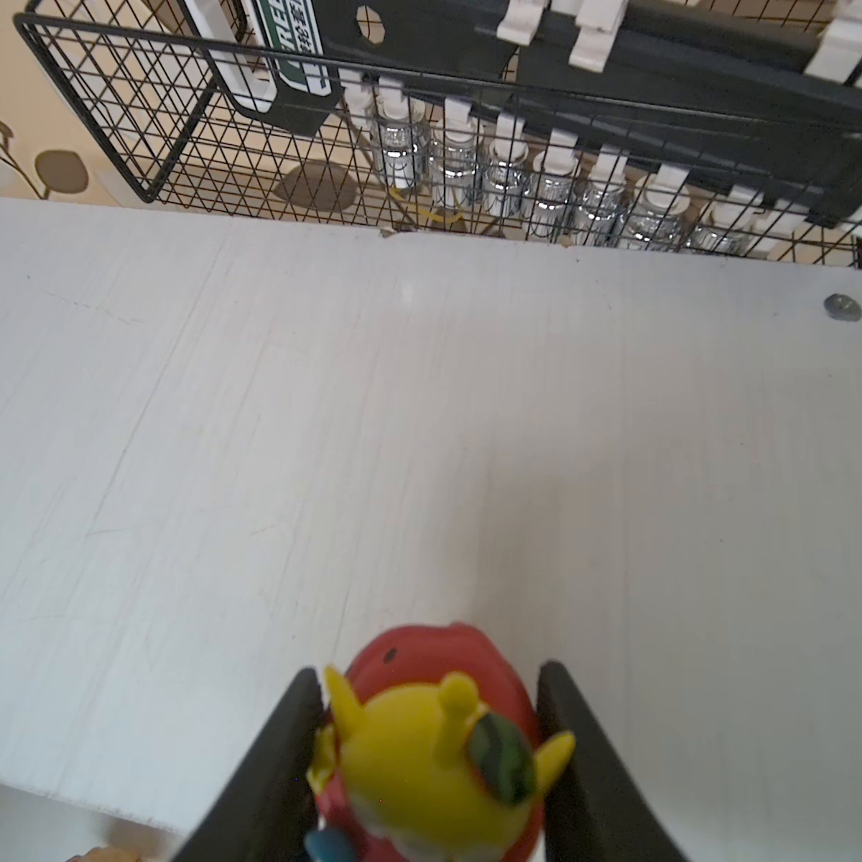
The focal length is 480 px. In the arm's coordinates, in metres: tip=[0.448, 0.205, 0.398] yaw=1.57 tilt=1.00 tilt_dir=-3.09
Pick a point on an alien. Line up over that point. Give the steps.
Alien: pixel (427, 753)
Where the gripper would land: (420, 698)
Offset right in the image ≈ 0.003 m
Offset up in the image ≈ -0.007 m
Image right, in the arm's axes = (cos(yaw), sin(yaw)) = (cos(1.57), sin(1.57)) = (0.001, 1.000)
Image up, in the arm's axes = (-sin(yaw), cos(yaw)) = (-1.000, 0.001)
Move = offset right * image right + offset up * image up = 0.003 * (0.001, 1.000) + (-0.007) * (-1.000, 0.001) = (0.007, 0.003) m
Goal = tip + move = (0.448, 0.205) + (0.007, 0.003) = (0.455, 0.208) m
Length of the move = sqrt(0.007^2 + 0.003^2) = 0.008 m
Lined up before moving (within 0.02 m)? 0.008 < 0.02, so yes
